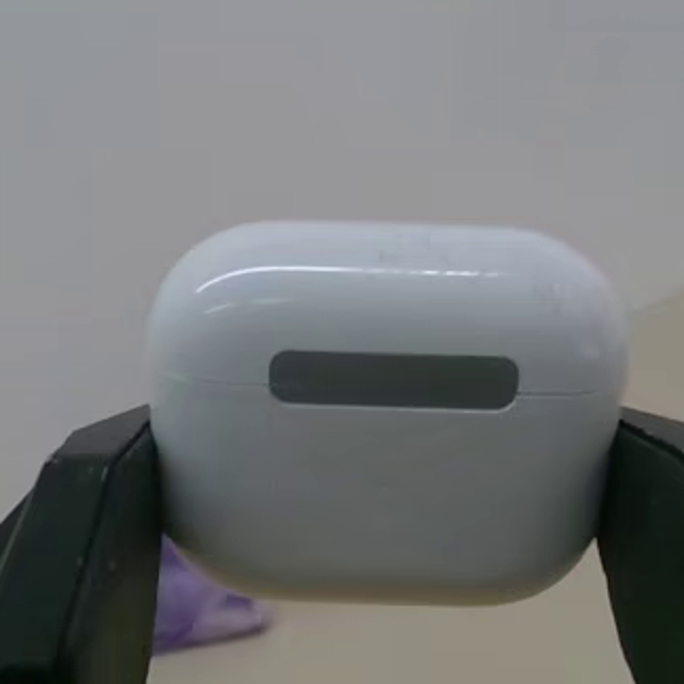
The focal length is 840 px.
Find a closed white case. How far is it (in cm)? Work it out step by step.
Location: (384, 409)
Endpoints: (150, 405), (616, 420)
Apparent size = sqrt((616 - 150)^2 + (420 - 405)^2) = 466 px
True size ≈ 4.8 cm
Distance from the camera = focal length * true size / apparent size = 840 * 4.8 / 466 = 8.7 cm
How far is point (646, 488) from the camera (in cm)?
8.2
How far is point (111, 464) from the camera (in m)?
0.079
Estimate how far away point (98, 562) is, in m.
0.068
